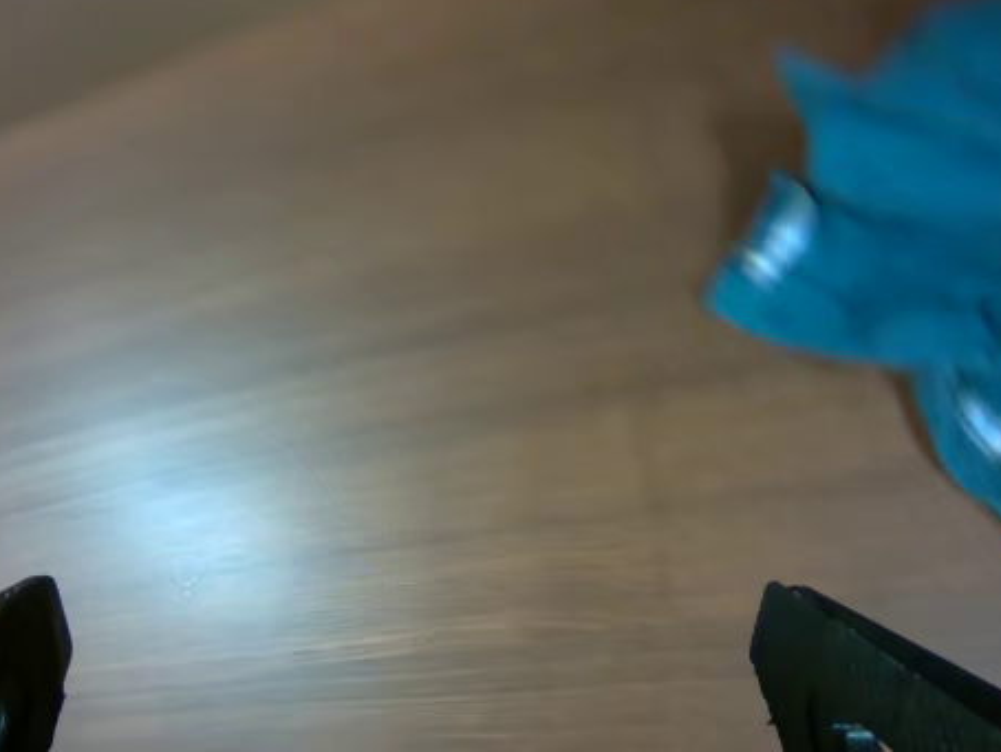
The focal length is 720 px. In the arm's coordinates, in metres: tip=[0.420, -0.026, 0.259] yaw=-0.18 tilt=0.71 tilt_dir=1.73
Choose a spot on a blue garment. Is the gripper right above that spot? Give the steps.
Blue garment: pixel (935, 263)
Going straight down, the gripper lands at: (581, 551)
Gap right in the picture ≈ 0.154 m
Gap up in the picture ≈ 0.119 m
Picture right, in the arm's axes = (cos(yaw), sin(yaw)) = (cos(-0.18), sin(-0.18)) = (0.984, -0.179)
Picture up, in the arm's axes = (-sin(yaw), cos(yaw)) = (0.179, 0.984)
Move = gap right * picture right + gap up * picture up = 0.154 * (0.984, -0.179) + 0.119 * (0.179, 0.984) = (0.173, 0.090) m
New position = tip + move = (0.420, -0.026) + (0.173, 0.090) = (0.593, 0.064) m
Length of the move = sqrt(0.173^2 + 0.090^2) = 0.195 m
Lined up (within 0.02 m)? 0.195 >= 0.02, so no
